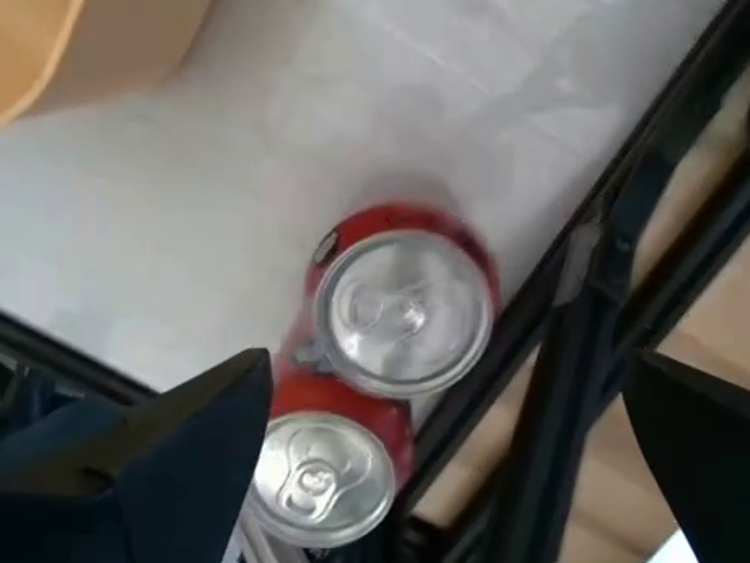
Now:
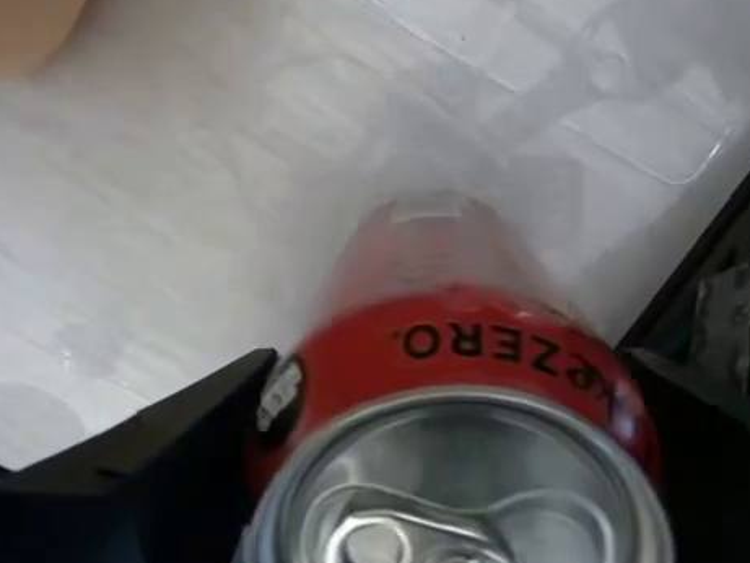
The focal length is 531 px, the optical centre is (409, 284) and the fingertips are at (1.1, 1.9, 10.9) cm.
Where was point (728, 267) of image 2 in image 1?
[587, 222]
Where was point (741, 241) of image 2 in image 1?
[596, 208]
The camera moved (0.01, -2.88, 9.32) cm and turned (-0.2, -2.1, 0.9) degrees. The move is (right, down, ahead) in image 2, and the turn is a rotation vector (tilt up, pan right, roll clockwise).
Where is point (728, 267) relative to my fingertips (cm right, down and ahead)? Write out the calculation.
Match in image 1: (587, 222)
Lens distortion: small
Without the rotation = (587, 222) rotated by (0.2, 2.1, -0.9) degrees = (608, 216)
Parallax in x = 608 - 728 = -120 px
Pixels from centre = 608 - 409 = 199 px
Depth = (focal length * move right - pixels from centre * move ahead) / parallax = (531 * 0.01 - 199 * 9.32) / (-120) = (5.31 - 1854.68) / (-120) = -1849.37 / (-120) = 15.4 cm
Right of the camera = (x - centre x) * depth / focal length = (728 - 409) * 15.4 / 531 = 9.3 cm
Down from the camera = (y - centre y) * depth / focal length = (267 - 284) * 15.4 / 531 = -0.5 cm
From the fingertips = (right, down, depth) - fingertips = (9.3, -0.5, 15.4) - (1.1, 1.9, 10.9) = (8.2, -2.4, 4.5) cm
Is that point where the fingertips would close? no
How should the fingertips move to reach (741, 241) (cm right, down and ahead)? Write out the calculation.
Match in image 1: (596, 208)
Lens distortion: small
Without the rotation = (596, 208) rotated by (0.2, 2.1, -0.9) degrees = (617, 202)
Parallax in x = 617 - 741 = -124 px
Pixels from centre = 617 - 409 = 208 px
Depth = (focal length * move right - pixels from centre * move ahead) / parallax = (531 * 0.01 - 208 * 9.32) / (-124) = (5.31 - 1938.56) / (-124) = -1933.25 / (-124) = 15.6 cm
Right of the camera = (x - centre x) * depth / focal length = (741 - 409) * 15.6 / 531 = 9.8 cm
Down from the camera = (y - centre y) * depth / focal length = (241 - 284) * 15.6 / 531 = -1.3 cm
From the fingertips = (right, down, depth) - fingertips = (9.8, -1.3, 15.6) - (1.1, 1.9, 10.9) = (8.7, -3.2, 4.7) cm
Is that point where the fingertips would close? no
